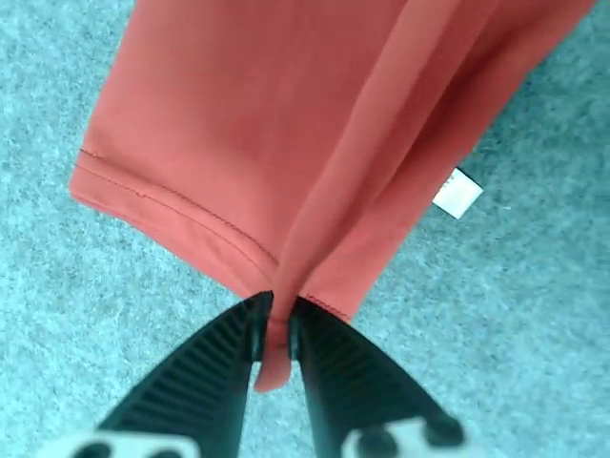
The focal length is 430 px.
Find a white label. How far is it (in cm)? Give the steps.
Location: (458, 194)
Opposite edges: (445, 212), (470, 177)
Size in the image = √((470 - 445)² + (212 - 177)²) = 43 px
Actual size ≈ 1.6 cm
Distance from the camera = focal length · actual size / size in the image = 430 · 1.6 / 43 = 16.0 cm
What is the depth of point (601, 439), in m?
0.179
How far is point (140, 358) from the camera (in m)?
0.214
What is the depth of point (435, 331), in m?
0.180
